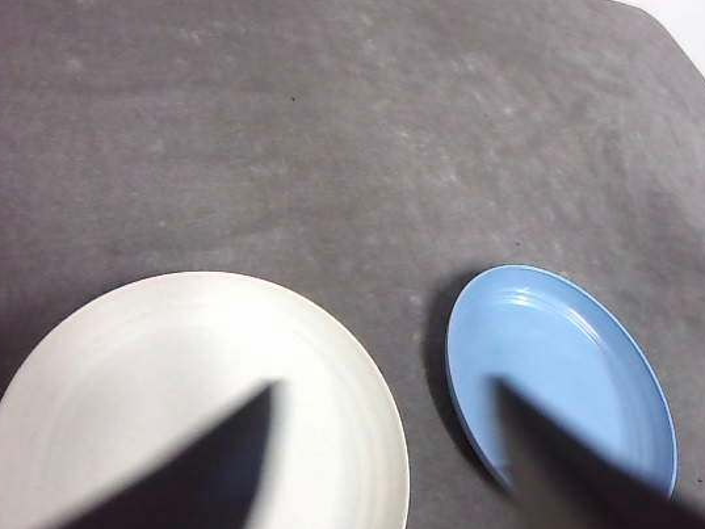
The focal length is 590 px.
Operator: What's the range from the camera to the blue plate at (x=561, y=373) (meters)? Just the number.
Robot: 0.456
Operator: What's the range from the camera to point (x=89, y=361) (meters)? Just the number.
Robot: 0.311
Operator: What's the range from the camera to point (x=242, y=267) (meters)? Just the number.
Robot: 0.390
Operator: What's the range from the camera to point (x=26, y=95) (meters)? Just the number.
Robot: 0.389
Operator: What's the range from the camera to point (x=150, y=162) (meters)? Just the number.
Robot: 0.402
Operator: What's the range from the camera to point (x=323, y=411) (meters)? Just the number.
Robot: 0.355
